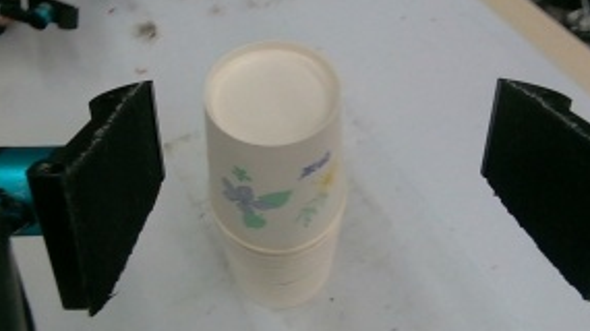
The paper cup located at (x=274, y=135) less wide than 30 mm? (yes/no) no
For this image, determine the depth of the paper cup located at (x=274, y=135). 6.5 in
